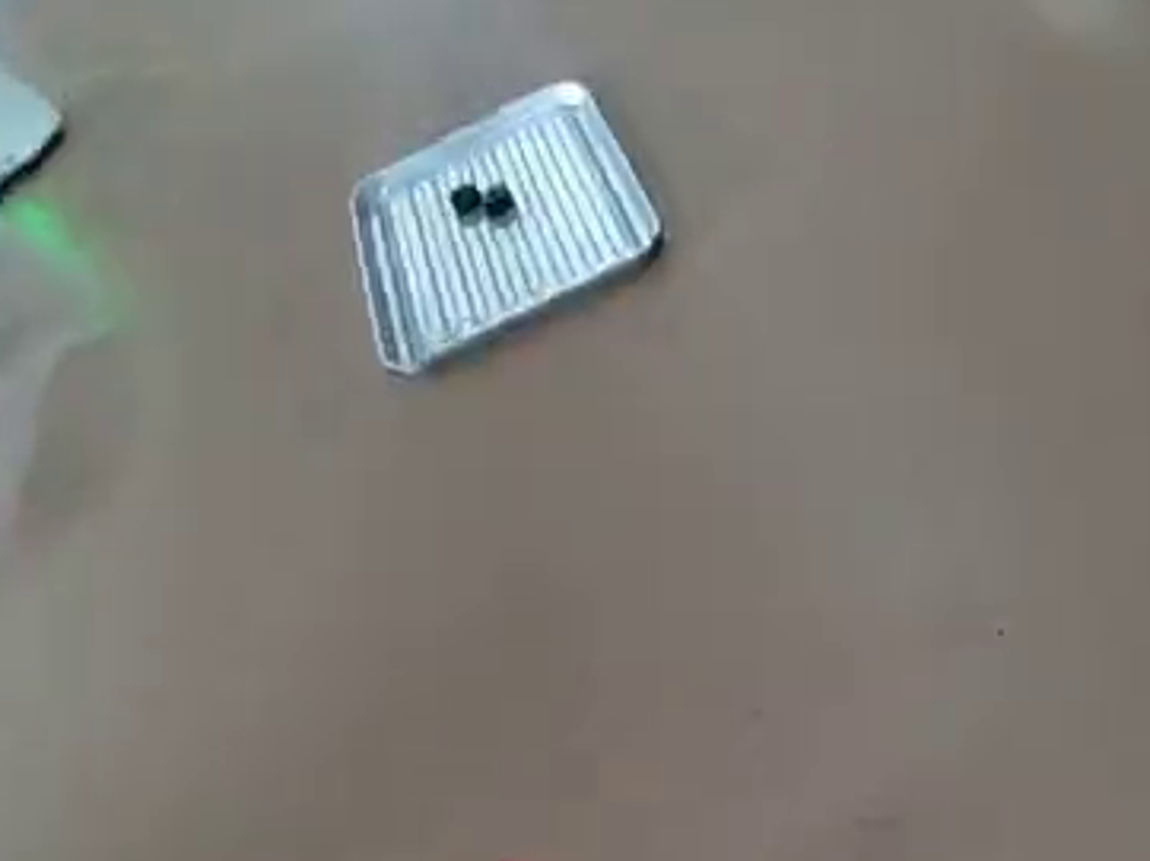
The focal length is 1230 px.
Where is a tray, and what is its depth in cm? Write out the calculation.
Position in the image: (452, 274)
Edges: (367, 284), (628, 159)
Size in pixels = √((628 - 367)² + (284 - 159)²) = 289 px
Physical size ≈ 20.0 cm
Distance from the camera = focal length × physical size / size in pixels = 1230 × 20.0 / 289 = 85.1 cm
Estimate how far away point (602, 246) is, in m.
0.792
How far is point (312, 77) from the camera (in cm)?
112.5
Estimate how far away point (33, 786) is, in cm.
66.2
